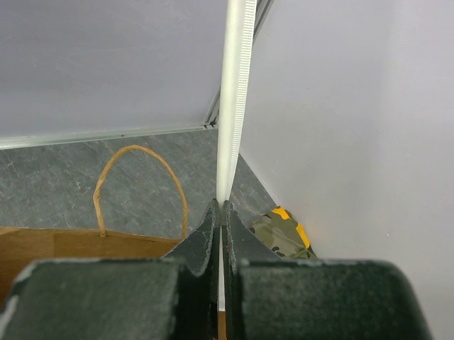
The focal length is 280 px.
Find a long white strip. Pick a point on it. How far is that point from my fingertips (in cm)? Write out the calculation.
Where the fingertips would meet: pixel (222, 209), depth: about 14.9 cm
Long white strip: pixel (240, 10), depth: about 10.5 cm
Ahead = object depth - fingertip depth = 10.5 - 14.9 = -4.4 cm
Right of the fingertips: about 0.7 cm
Down from the fingertips: about -8.2 cm
Total distance = sqrt(ahead^2 + right^2 + down^2) = sqrt((-4.4)^2 + 0.7^2 + (-8.2)^2) = 9.3 cm
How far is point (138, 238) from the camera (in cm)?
26.1
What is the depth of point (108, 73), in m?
0.674
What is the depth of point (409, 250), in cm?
55.4
